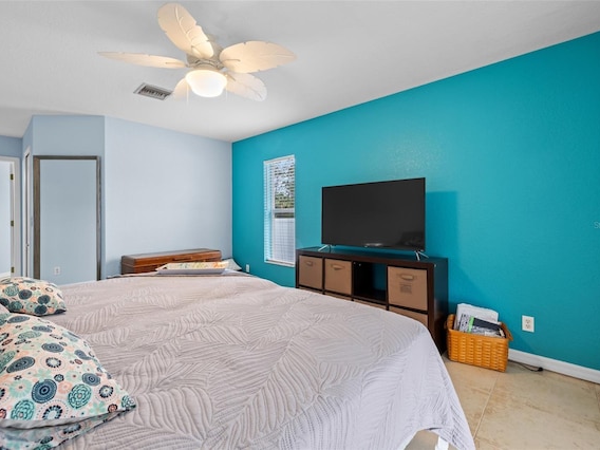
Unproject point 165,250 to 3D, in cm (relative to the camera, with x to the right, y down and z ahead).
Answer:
(-200, 38, 438)

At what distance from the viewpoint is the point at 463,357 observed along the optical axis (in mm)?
2519

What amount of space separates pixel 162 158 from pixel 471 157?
393 cm

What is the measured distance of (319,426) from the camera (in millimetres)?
774

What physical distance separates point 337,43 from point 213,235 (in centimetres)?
361

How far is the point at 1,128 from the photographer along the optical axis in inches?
167

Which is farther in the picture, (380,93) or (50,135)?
(50,135)

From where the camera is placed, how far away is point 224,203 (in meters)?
5.16

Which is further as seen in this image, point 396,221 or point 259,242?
point 259,242

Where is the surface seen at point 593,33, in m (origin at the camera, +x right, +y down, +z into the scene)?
(2.12, -1.39, 2.21)

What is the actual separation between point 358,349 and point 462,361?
190cm

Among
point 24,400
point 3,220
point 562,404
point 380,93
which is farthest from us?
point 3,220

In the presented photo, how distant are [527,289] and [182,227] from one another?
4281mm

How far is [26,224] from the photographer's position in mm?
4282

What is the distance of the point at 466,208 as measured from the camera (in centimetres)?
279

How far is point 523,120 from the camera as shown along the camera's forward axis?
249 centimetres

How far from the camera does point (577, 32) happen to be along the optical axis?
220 cm

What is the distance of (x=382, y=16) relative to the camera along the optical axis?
1.96m

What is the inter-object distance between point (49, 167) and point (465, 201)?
4831 mm

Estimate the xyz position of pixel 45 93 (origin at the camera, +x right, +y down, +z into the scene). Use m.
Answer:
(-2.65, -1.37, 3.06)

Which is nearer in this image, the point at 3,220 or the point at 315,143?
the point at 315,143

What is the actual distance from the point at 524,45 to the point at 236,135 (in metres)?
3.66

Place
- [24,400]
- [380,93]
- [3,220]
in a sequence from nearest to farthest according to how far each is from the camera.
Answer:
[24,400]
[380,93]
[3,220]
